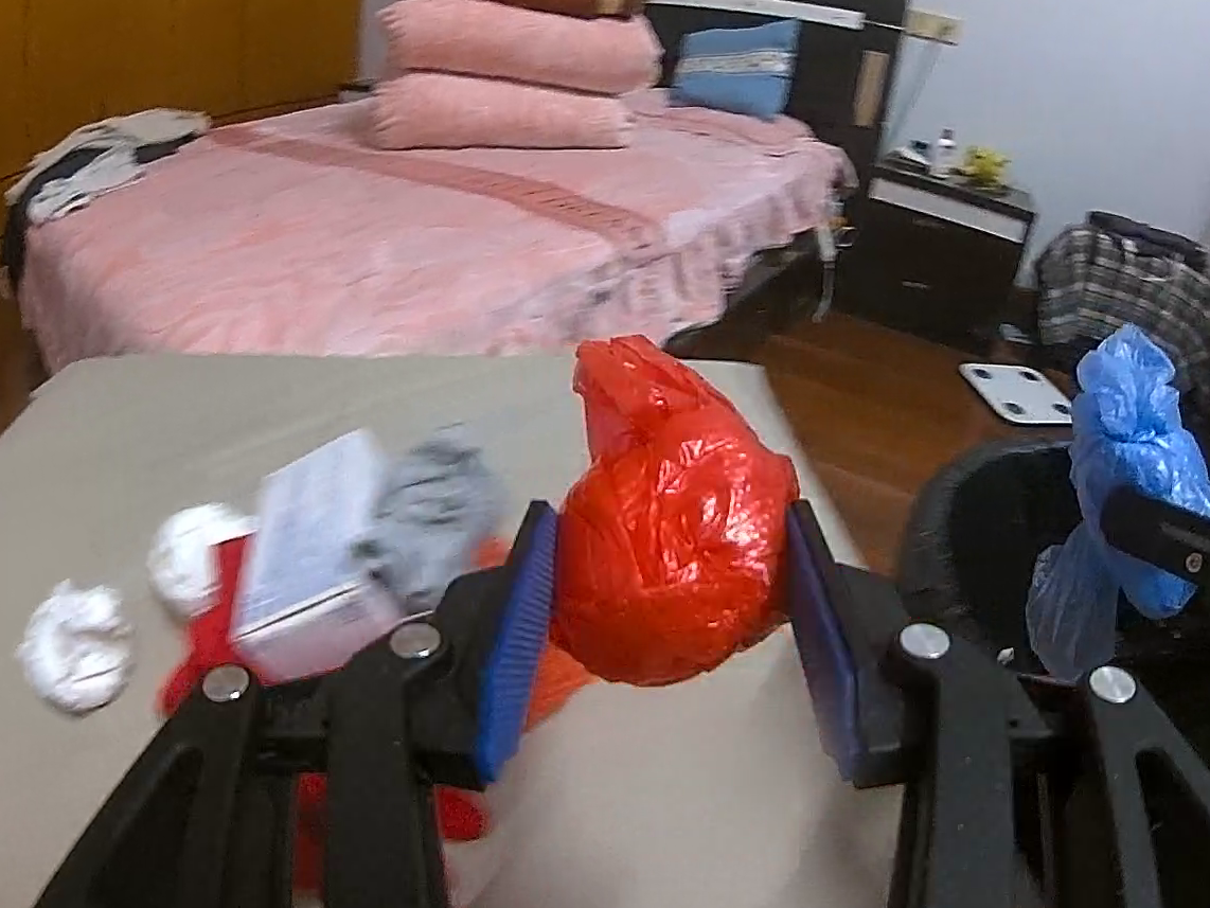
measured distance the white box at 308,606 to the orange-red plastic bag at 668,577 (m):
0.145
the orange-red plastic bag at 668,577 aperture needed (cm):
3.9
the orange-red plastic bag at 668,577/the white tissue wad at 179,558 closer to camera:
orange-red plastic bag
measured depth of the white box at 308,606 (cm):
17.7
